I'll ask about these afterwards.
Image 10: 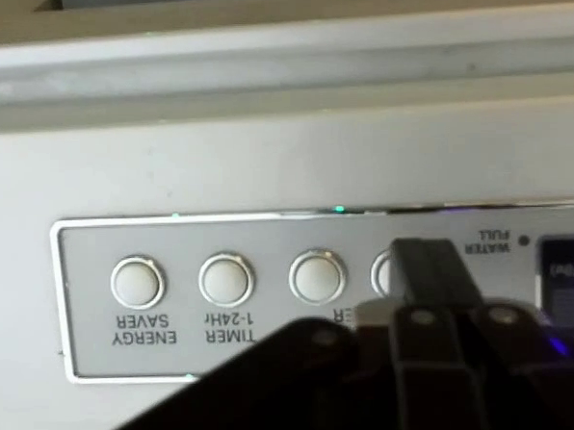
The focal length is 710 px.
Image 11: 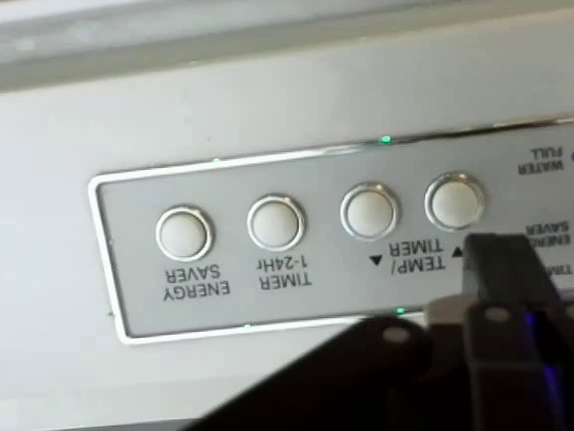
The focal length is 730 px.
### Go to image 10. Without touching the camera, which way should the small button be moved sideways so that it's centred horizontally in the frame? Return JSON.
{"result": "right"}

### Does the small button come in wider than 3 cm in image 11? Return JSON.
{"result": false}

